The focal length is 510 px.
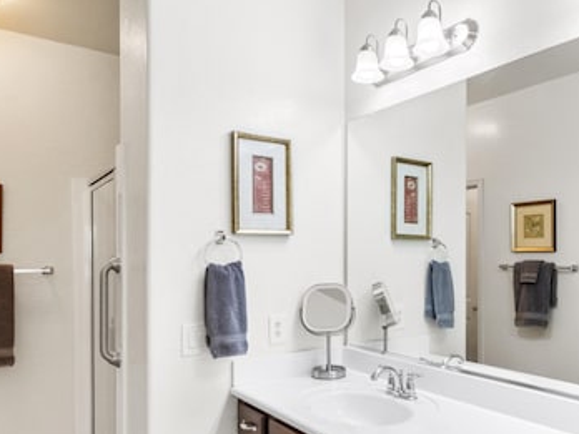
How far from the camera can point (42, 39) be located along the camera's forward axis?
127 inches

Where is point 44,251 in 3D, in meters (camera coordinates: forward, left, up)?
(3.10, 1.33, -0.21)

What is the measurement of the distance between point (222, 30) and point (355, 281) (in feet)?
3.69

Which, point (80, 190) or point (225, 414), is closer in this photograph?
point (225, 414)

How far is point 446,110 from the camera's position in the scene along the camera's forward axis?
182cm

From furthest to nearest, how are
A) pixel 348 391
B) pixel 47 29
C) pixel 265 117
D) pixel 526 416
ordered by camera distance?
pixel 47 29 → pixel 265 117 → pixel 348 391 → pixel 526 416

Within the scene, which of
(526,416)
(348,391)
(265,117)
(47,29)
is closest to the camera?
(526,416)

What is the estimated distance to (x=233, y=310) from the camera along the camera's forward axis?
190cm

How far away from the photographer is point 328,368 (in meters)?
2.04

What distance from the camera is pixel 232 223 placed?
6.68 feet

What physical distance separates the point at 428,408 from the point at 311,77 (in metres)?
1.46

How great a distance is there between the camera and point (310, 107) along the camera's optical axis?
227 cm

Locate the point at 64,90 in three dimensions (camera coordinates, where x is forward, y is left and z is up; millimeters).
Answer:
(3254, 1244, 697)

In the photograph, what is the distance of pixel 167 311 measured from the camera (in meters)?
1.90

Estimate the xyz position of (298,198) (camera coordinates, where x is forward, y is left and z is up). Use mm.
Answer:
(2201, -48, 72)

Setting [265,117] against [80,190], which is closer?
[265,117]

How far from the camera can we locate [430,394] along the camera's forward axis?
172cm

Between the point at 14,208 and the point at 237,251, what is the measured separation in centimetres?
164

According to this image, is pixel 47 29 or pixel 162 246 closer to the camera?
pixel 162 246

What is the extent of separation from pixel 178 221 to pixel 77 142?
5.22ft

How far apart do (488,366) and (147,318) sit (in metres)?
1.19

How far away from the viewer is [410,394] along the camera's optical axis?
5.49ft

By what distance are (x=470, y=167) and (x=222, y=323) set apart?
3.40ft
